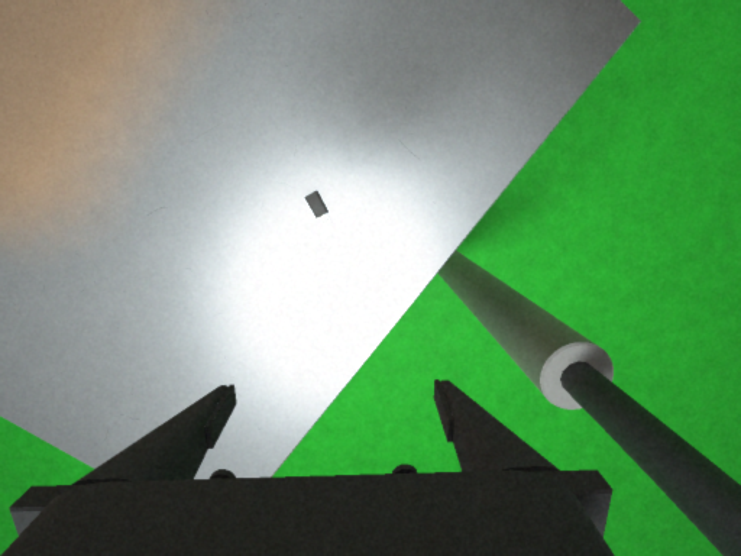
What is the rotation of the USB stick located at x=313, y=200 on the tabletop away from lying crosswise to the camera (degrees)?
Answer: 62
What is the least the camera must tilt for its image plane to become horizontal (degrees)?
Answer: 13
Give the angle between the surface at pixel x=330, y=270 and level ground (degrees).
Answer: 0
